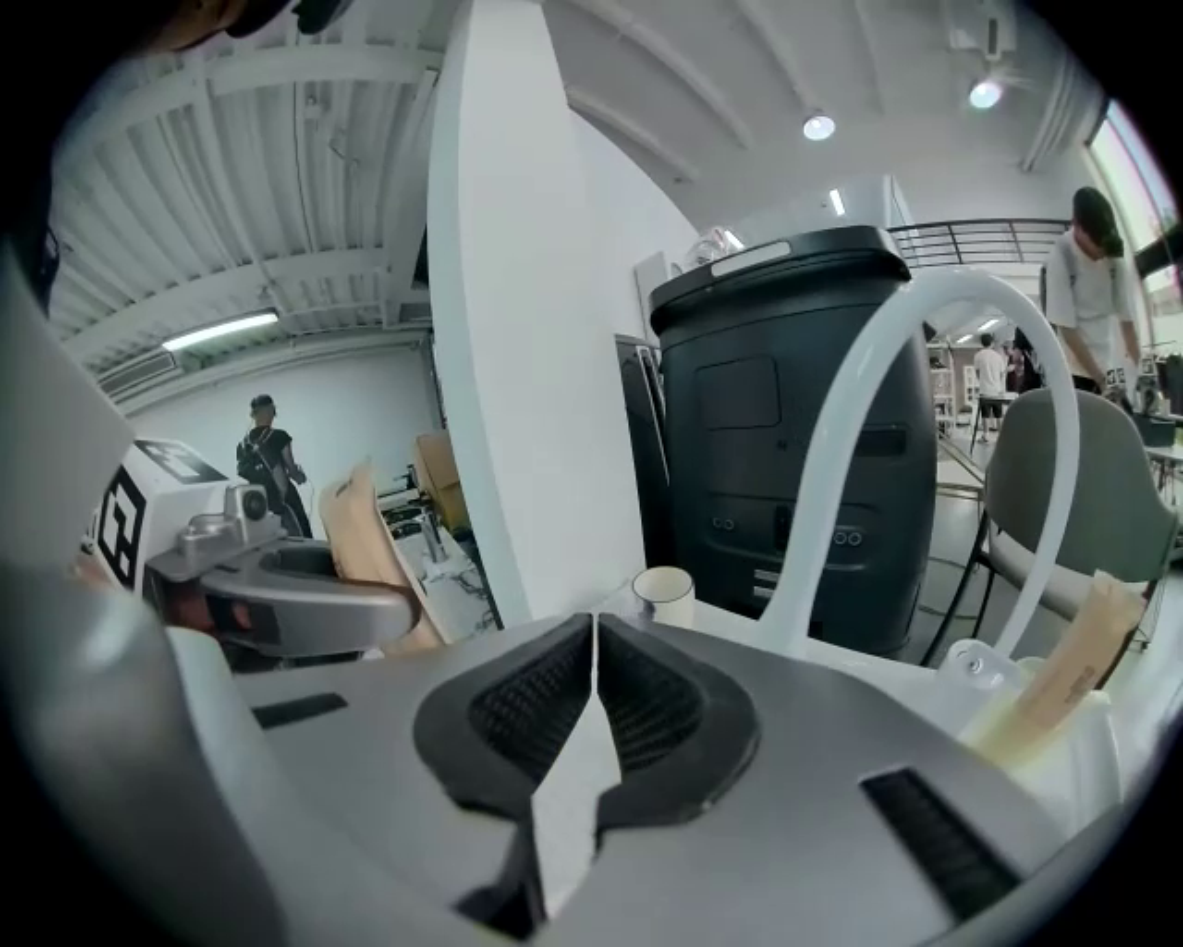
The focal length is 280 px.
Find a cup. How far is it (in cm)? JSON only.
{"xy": [662, 590], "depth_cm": 32.5}
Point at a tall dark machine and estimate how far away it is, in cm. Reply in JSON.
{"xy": [758, 330], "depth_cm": 40.2}
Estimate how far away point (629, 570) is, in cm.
48.2
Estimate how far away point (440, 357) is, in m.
0.42
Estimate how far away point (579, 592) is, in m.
0.41
